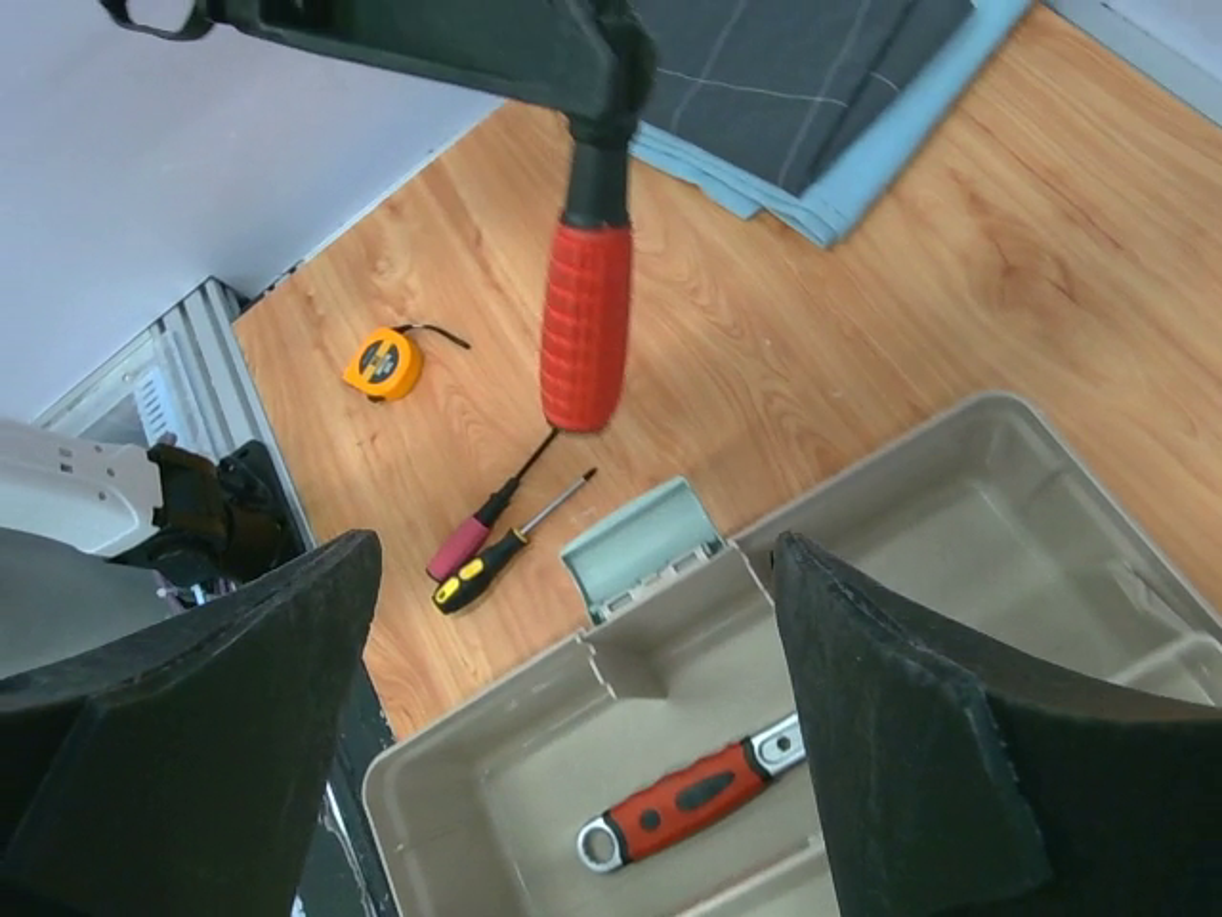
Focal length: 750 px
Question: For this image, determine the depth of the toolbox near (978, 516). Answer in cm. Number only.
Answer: 45.8

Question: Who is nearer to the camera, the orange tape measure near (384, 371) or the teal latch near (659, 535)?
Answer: teal latch

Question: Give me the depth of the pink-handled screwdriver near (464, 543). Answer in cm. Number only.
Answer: 56.0

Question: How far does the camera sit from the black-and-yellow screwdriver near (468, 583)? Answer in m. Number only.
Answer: 0.546

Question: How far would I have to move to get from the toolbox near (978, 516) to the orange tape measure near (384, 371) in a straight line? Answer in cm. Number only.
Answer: 46.7

